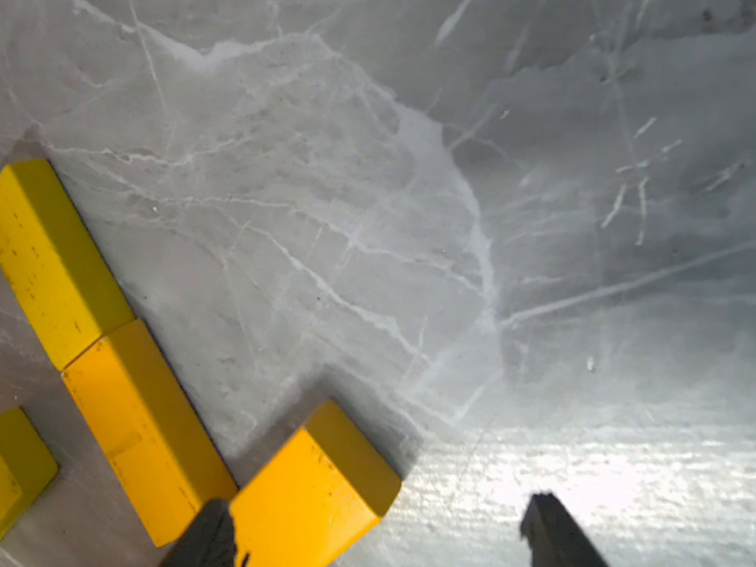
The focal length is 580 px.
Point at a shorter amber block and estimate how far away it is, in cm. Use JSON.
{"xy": [310, 503], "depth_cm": 15.3}
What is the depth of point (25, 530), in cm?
24.5
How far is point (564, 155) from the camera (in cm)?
12.2
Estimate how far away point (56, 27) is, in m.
0.180
